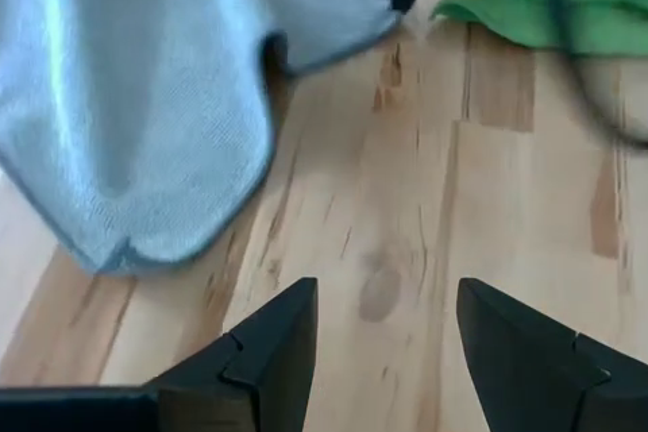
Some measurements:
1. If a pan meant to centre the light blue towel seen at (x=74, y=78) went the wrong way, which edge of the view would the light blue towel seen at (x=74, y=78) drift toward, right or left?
Left
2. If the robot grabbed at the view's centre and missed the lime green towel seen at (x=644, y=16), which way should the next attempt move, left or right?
Right
